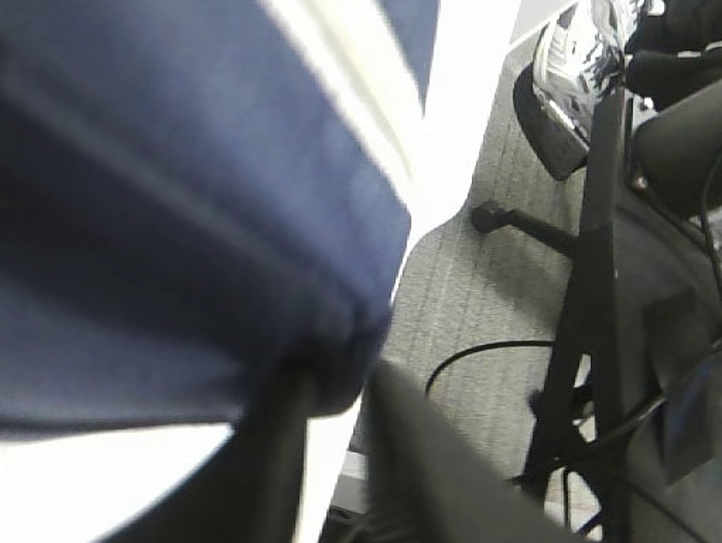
<question>Using depth, how far is the office chair at (571, 85) from point (184, 506)?</question>
<answer>Around 1010 millimeters, point to point.</answer>
<question>What's the distance from my viewpoint to the office chair at (571, 85)?</question>
<answer>Roughly 989 millimeters.</answer>
<question>Depth of point (451, 82) from the viewer?</question>
<answer>The camera is 403 millimeters from point (451, 82).</answer>
<question>Determine whether point (708, 119) is positioned at a distance of less than 200 millimeters from the camera. Return a boolean.</question>
<answer>False</answer>
<question>Find how much deeper point (488, 253) is than point (642, 426) in this image.</question>
<answer>Roughly 935 millimeters.</answer>
<question>Where along the depth axis is point (495, 212), counting from the camera?</question>
<answer>1354 millimeters or so.</answer>
